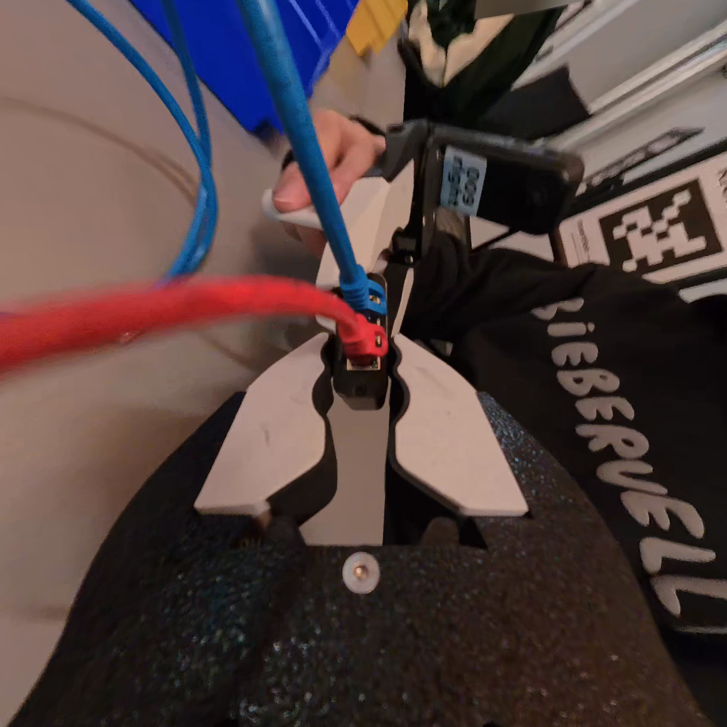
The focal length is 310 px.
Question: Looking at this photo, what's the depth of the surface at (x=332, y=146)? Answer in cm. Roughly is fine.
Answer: 17 cm

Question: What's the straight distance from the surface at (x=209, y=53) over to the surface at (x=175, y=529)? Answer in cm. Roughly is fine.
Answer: 34 cm

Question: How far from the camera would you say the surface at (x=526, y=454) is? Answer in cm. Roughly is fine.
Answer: 7 cm

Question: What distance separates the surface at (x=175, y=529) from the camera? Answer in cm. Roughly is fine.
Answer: 6 cm

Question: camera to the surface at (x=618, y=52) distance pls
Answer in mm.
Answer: 2775 mm

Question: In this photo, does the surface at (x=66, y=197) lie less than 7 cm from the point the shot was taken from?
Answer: no

